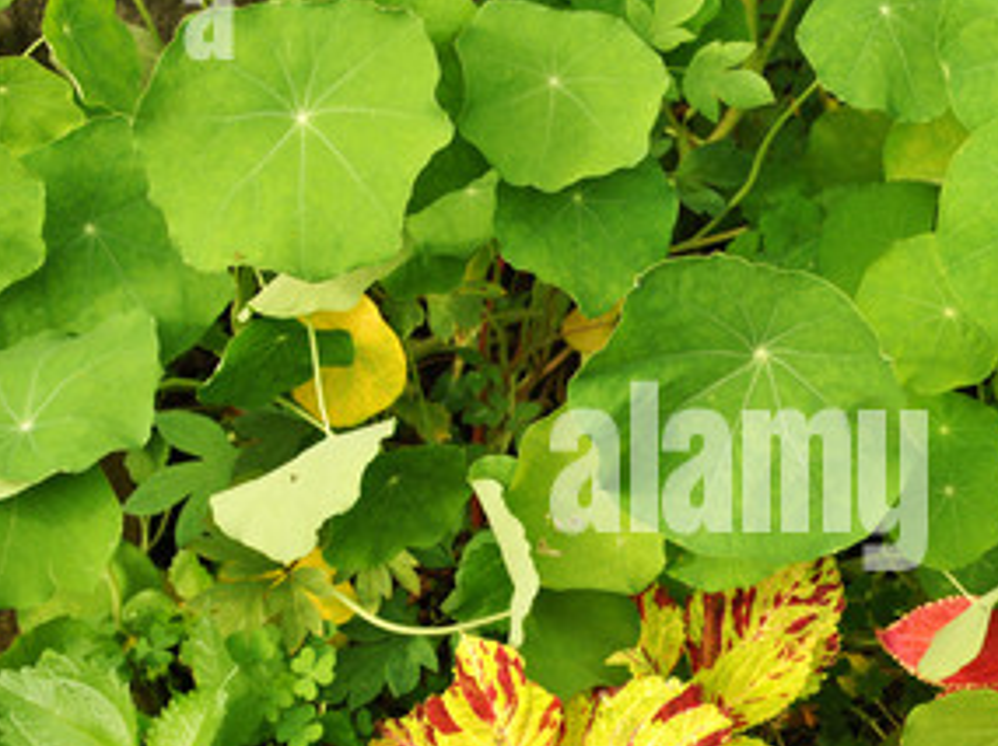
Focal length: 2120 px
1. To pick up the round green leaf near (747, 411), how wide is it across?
8.0 centimeters
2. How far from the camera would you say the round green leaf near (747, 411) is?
51.5 centimeters
